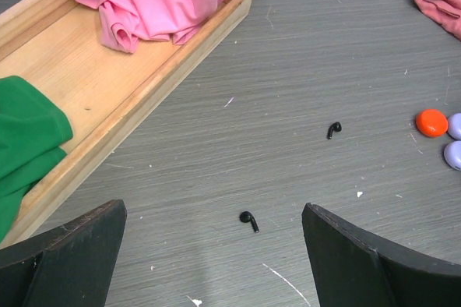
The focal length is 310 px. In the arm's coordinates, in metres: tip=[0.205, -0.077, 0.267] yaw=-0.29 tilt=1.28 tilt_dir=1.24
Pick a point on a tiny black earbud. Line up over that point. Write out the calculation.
Tiny black earbud: at (245, 217)
Where the gripper would land: (188, 262)
Offset right in the image ≈ 0.073 m
Offset up in the image ≈ 0.059 m
Image right, in the arm's axes = (cos(yaw), sin(yaw)) = (cos(-0.29), sin(-0.29)) = (0.958, -0.286)
Image up, in the arm's axes = (-sin(yaw), cos(yaw)) = (0.286, 0.958)
Move = offset right * image right + offset up * image up = 0.073 * (0.958, -0.286) + 0.059 * (0.286, 0.958) = (0.087, 0.036) m
Target = tip + move = (0.205, -0.077) + (0.087, 0.036) = (0.292, -0.041) m
Distance to move = sqrt(0.087^2 + 0.036^2) = 0.094 m
Lined up already (within 0.02 m)? 0.094 >= 0.02, so no
